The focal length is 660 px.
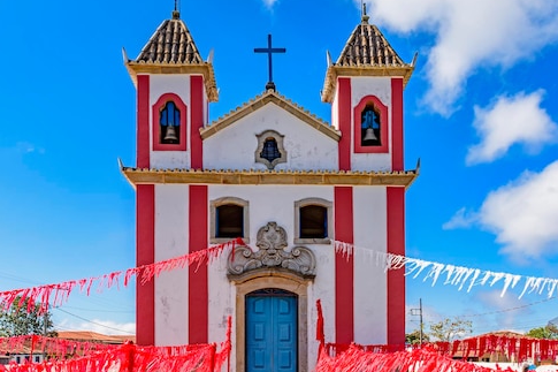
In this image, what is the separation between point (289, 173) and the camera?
1488 cm

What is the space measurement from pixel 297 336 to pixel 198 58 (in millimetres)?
6749

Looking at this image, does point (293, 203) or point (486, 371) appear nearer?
point (486, 371)

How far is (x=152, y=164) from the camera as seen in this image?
15.1m

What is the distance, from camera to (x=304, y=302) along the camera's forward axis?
48.0ft

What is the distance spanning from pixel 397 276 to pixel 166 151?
596cm

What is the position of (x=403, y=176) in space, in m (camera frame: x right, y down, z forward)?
(2.78, -0.21, 14.85)

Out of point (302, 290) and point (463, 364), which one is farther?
point (302, 290)

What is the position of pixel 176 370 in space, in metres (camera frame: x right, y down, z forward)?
(-1.20, 2.16, 7.81)

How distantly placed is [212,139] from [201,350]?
6987mm

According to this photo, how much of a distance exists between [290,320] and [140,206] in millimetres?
4168

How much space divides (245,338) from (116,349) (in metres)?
8.83

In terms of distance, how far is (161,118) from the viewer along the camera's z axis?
50.8ft

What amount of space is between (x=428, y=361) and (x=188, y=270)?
1013 cm

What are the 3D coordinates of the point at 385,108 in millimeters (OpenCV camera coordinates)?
(2516, -1812, 15590)

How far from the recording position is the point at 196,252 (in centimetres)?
1404

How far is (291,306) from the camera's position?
14717 mm

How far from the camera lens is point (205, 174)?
1480 cm

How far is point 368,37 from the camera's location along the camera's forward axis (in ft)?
54.0

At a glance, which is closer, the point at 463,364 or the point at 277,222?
the point at 463,364

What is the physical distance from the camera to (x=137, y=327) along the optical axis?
568 inches
